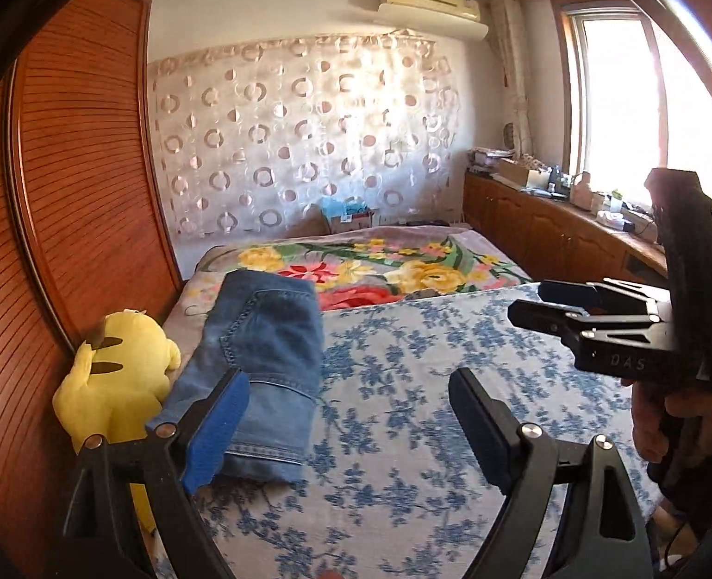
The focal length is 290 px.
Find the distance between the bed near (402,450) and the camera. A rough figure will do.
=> Approximately 24 centimeters.
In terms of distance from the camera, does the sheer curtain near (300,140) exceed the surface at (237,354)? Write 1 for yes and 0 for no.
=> 1
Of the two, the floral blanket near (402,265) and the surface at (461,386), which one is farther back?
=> The floral blanket near (402,265) is the farther one.
